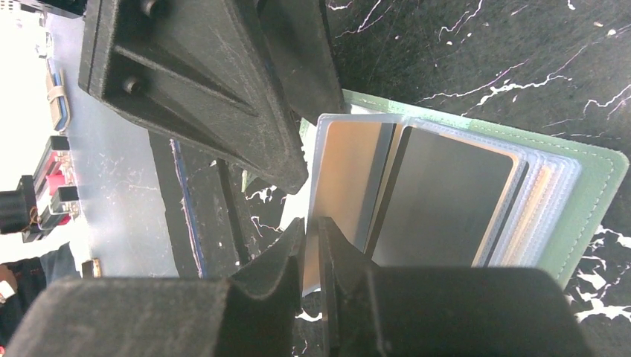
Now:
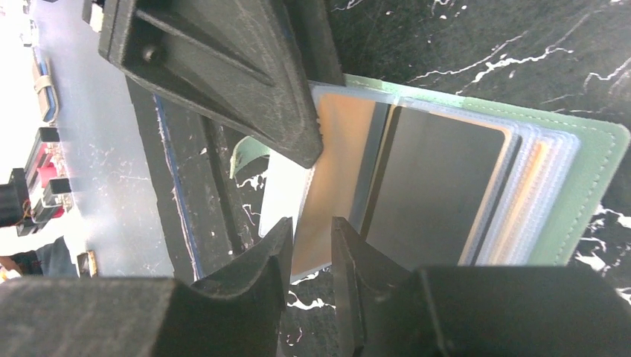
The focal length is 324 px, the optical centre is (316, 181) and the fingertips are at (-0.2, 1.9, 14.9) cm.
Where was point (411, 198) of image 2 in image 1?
[420, 215]
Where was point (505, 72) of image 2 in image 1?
[508, 96]
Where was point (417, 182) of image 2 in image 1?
[426, 200]
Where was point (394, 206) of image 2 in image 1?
[402, 221]
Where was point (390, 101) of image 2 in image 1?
[397, 121]
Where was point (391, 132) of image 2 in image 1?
[400, 150]
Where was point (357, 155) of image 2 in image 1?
[364, 172]
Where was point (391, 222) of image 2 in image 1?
[399, 237]
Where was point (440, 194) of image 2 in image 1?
[449, 212]
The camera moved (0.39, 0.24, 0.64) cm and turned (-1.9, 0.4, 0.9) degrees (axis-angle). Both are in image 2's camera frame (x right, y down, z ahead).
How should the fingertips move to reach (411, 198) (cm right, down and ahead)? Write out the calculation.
Match in image 1: (420, 215)
Lens distortion: small
With the camera's turn undone = (420, 215) rotated by (1.9, -0.4, -0.9) degrees = (418, 202)
Parallax in x = 418 - 411 = 7 px, too small to triangulate
Depth by eye: about 14.5 cm
Right of the camera = (x - centre x) * depth / focal length = (411 - 316) * 14.5 / 324 = 4.3 cm
Down from the camera = (y - centre y) * depth / focal length = (198 - 181) * 14.5 / 324 = 0.8 cm
From the fingertips = (right, down, depth) - fingertips = (4.3, 0.8, 14.5) - (-0.2, 1.9, 14.9) = (4.5, -1.1, -0.4) cm
If I closed now, would that point be between the fingertips? maybe
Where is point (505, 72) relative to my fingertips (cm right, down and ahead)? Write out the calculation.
Match in image 1: (508, 96)
Lens distortion: small
With the camera's turn undone = (508, 96) rotated by (1.9, -0.4, -0.9) degrees = (505, 82)
Parallax in y = 82 - 72 = 10 px
Pixels from centre = 82 - 181 = -99 px
Depth = (focal length * move down - pixels from centre * move ahead) / parallax = (324 * 0.24 - (-99) * 0.64) / 10 = (77.76 - (-63.36)) / 10 = 141.12 / 10 = 14.1 cm
Right of the camera: about 8.4 cm
Down from the camera: about -4.8 cm
From the fingertips = (right, down, depth) - fingertips = (8.4, -4.8, 14.1) - (-0.2, 1.9, 14.9) = (8.6, -6.7, -0.8) cm
If I closed now, would that point be between the fingertips? no
